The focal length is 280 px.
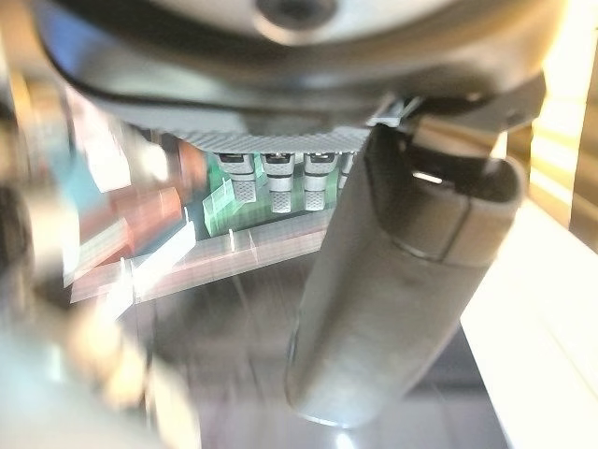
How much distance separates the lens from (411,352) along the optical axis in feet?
0.226

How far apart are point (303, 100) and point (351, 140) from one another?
0.87 inches

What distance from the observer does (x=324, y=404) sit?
0.305 feet

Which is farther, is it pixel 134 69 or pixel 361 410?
pixel 361 410

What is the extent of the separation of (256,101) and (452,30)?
36mm

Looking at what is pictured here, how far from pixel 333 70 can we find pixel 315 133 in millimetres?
20

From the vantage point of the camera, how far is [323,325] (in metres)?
0.074

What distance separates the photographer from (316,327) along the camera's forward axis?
7.8 centimetres

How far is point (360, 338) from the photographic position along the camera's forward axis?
0.068 metres

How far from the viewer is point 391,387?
0.260 ft

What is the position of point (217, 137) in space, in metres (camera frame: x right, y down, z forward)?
(-0.025, -0.026, 0.076)

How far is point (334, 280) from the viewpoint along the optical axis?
0.223ft

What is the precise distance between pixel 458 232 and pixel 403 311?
2.1cm

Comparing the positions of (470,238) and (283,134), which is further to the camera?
(283,134)

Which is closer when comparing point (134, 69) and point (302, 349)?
point (134, 69)

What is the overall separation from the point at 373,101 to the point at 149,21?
0.039 m

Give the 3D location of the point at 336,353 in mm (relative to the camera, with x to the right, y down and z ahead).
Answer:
(7, 31, 74)

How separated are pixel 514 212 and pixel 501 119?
0.061 ft

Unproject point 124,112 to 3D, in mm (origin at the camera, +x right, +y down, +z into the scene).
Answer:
(-41, -27, 63)

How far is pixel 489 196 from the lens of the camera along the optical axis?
0.050 metres

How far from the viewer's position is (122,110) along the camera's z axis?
0.204 ft
